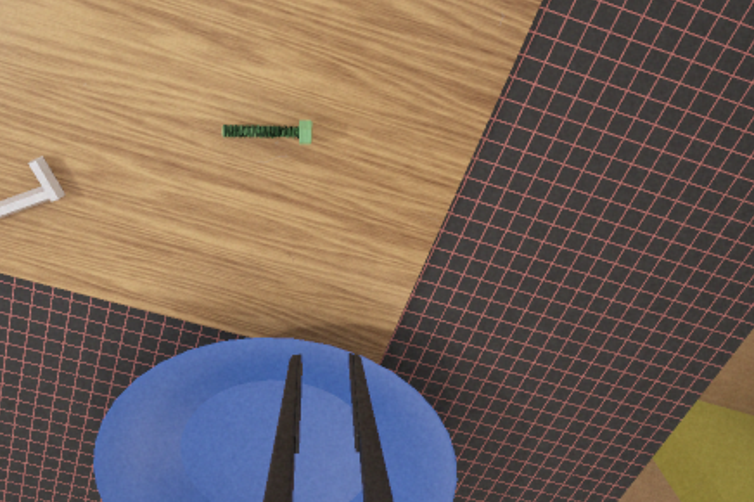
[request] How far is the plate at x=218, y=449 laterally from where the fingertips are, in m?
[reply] left 0.058m
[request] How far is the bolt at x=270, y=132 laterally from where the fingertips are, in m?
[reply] left 0.022m
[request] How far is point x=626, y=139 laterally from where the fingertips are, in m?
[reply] right 0.135m
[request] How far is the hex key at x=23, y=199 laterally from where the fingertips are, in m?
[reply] left 0.135m
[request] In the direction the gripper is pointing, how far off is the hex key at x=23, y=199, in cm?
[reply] 11.4cm
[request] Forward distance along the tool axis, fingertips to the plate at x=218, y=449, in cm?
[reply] 11.7cm
